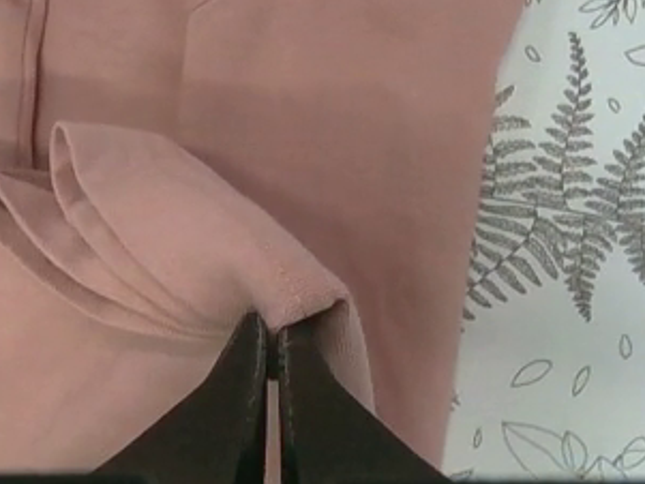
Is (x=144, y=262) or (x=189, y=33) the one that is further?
(x=189, y=33)

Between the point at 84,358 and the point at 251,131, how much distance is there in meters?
0.078

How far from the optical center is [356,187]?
23.7cm

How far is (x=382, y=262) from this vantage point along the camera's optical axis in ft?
0.782

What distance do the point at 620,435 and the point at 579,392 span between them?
16 millimetres

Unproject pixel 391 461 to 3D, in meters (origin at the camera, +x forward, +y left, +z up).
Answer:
(0.084, -0.007, -0.022)

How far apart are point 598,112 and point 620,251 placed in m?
0.038

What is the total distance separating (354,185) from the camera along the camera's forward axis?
0.237 meters

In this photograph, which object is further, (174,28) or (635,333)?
(174,28)

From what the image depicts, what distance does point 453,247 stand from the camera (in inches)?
9.27

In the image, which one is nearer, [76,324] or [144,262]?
[144,262]

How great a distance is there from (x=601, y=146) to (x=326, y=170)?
0.246ft

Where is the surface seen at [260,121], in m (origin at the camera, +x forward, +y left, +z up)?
(0.239, 0.018, 0.035)

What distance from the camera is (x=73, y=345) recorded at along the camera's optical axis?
22.0 cm

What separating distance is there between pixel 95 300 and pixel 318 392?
0.347 feet

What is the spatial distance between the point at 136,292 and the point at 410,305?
0.089m

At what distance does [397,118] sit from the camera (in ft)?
0.764

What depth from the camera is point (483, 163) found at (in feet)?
0.768

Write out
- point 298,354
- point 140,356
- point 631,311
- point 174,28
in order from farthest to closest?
1. point 174,28
2. point 631,311
3. point 140,356
4. point 298,354

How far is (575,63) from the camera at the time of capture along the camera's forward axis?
231mm

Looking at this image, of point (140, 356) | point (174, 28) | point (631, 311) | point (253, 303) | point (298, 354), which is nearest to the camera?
point (298, 354)

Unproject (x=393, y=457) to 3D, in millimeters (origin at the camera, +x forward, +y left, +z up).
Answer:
(86, -7, -22)

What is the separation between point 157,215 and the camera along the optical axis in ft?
0.578
